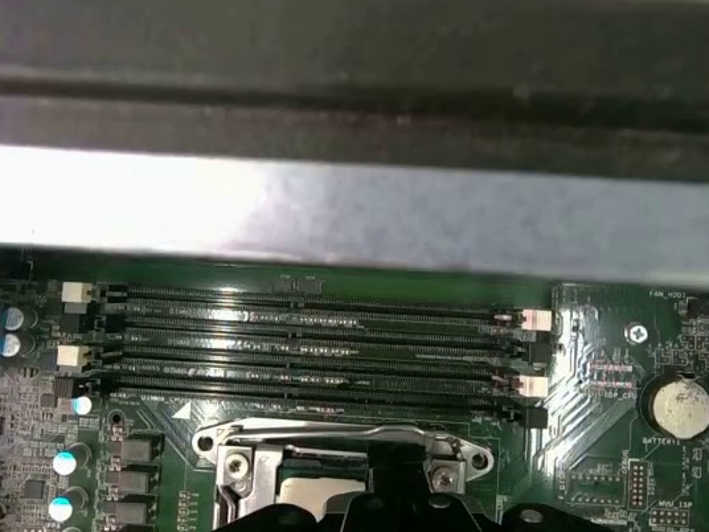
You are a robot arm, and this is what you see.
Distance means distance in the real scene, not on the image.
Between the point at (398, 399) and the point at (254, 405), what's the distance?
4.9 centimeters.
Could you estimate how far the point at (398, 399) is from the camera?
17.9 centimeters.
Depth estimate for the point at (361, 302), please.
18.1 centimeters.
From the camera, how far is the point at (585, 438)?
17.8 centimeters.
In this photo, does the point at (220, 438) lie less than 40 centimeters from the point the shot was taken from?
Yes.
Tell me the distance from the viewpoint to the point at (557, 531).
10.0 centimeters.
